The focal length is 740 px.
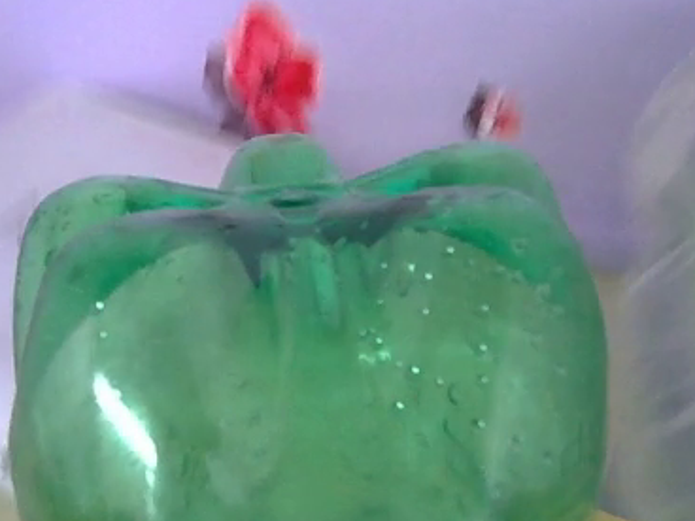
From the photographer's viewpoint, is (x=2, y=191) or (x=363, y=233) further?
(x=2, y=191)

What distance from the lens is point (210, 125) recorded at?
556 mm

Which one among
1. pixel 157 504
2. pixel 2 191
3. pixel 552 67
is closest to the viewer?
pixel 157 504

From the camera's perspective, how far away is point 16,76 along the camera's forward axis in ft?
1.841

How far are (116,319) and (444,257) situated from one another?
29 mm

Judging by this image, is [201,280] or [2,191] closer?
[201,280]

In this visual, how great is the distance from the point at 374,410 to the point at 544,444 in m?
0.016

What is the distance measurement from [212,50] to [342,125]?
0.106m

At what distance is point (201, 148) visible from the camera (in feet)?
1.645

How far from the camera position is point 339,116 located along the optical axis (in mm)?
522

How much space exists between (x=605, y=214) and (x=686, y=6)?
0.546 feet

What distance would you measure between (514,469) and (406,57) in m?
0.435

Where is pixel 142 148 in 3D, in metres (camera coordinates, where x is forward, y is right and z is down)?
(0.509, -0.144, -0.079)

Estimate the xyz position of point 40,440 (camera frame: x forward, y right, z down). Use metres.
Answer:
(0.061, -0.026, 0.015)

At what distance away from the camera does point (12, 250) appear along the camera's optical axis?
45.7 cm

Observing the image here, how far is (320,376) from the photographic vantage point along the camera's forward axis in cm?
6.1

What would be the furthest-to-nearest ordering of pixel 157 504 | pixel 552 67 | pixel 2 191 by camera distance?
pixel 2 191
pixel 552 67
pixel 157 504

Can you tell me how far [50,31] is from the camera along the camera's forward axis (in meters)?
0.519

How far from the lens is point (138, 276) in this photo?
0.205 ft

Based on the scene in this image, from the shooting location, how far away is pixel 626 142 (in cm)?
48.7

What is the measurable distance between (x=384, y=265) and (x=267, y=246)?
1.1cm

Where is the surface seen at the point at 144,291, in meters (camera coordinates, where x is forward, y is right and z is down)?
(0.062, -0.017, 0.003)
